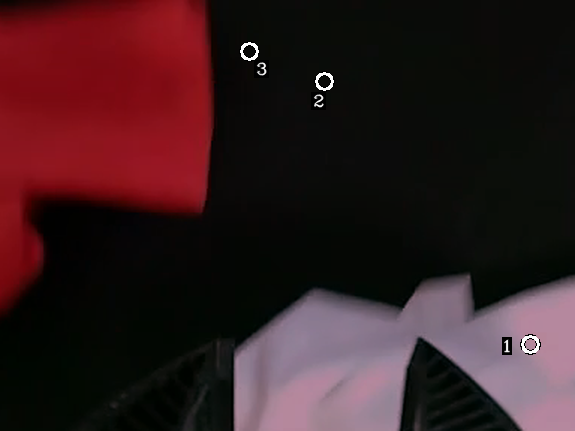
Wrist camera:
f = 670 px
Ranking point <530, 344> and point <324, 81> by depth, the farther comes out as point <324, 81>.
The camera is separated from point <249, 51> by 31.0 centimeters.
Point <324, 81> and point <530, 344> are 14.1 centimeters apart.
